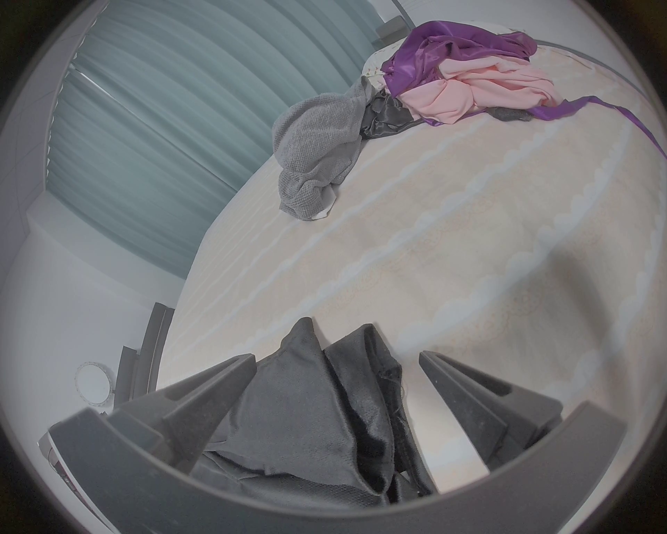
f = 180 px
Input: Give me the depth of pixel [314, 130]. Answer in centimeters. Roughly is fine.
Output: 23 centimeters.
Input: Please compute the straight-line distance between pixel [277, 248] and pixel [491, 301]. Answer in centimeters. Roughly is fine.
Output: 27 centimeters.
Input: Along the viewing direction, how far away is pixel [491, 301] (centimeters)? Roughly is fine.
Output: 9 centimeters.
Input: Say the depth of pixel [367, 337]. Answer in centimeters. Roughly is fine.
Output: 12 centimeters.
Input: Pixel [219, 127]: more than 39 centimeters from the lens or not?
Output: Yes.
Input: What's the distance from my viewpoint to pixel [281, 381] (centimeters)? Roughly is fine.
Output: 15 centimeters.
